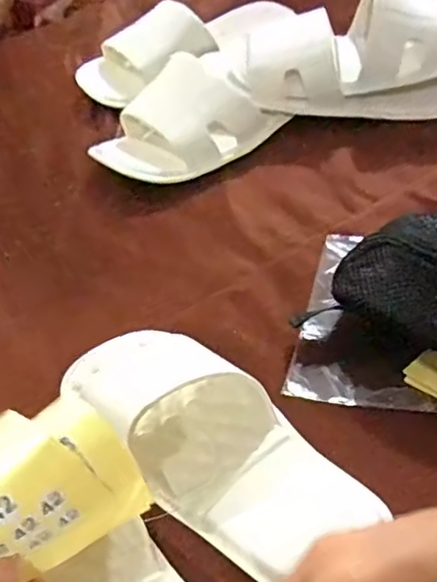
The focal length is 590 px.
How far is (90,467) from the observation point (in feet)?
0.871

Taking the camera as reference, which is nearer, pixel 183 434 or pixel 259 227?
pixel 183 434

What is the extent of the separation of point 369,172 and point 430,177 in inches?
2.41

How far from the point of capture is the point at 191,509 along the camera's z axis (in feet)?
1.151

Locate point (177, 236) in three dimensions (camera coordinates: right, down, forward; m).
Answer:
(-0.034, -0.045, 0.571)

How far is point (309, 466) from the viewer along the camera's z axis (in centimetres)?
35.4

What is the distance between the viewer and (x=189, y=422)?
1.293 feet

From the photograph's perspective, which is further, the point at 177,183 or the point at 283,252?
the point at 177,183

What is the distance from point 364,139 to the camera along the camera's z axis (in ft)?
2.110

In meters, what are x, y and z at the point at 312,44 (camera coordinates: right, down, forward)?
(0.098, -0.236, 0.634)

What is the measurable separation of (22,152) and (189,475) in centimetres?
43.2

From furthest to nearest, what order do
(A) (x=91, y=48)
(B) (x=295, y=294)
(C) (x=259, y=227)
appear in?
(A) (x=91, y=48)
(C) (x=259, y=227)
(B) (x=295, y=294)

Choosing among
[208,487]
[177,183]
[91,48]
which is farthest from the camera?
[91,48]

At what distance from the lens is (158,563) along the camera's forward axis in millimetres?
331

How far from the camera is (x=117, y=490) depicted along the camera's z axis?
27.6cm

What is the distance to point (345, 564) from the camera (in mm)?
213

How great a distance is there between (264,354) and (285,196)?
200mm

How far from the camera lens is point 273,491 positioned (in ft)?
1.117

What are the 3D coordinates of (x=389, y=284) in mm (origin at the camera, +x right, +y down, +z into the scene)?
(125, -5, 427)

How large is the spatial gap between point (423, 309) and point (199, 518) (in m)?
0.213

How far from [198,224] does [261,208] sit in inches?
2.37

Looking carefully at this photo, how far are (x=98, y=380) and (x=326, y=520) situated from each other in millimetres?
186

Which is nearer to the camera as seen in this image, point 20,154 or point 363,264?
point 363,264
